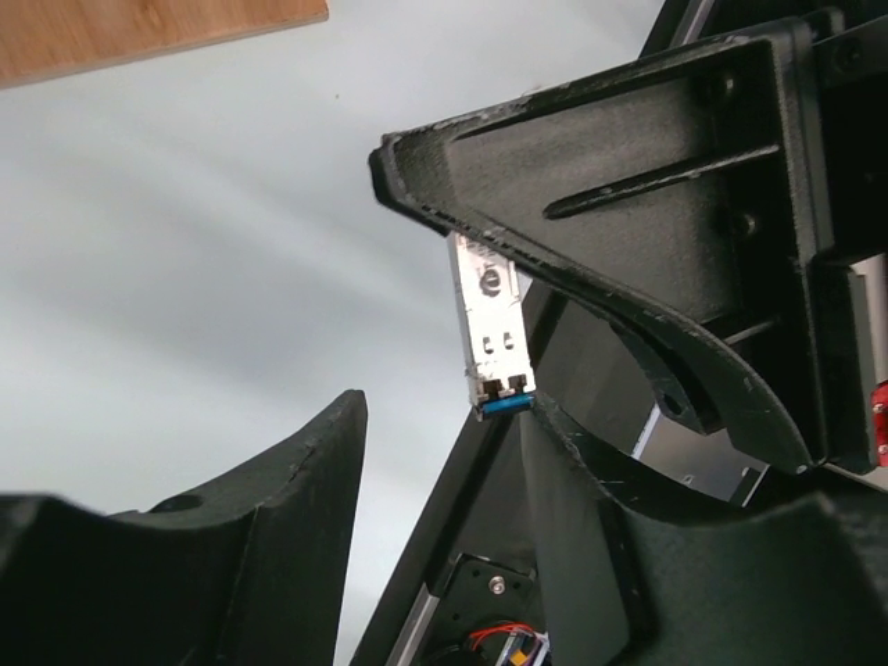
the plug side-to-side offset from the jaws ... right: 0.011 m
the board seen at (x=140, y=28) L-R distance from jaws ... left: 0.187 m
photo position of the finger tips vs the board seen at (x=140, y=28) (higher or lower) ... lower
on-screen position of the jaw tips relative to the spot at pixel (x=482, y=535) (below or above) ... above
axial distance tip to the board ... 0.276 m
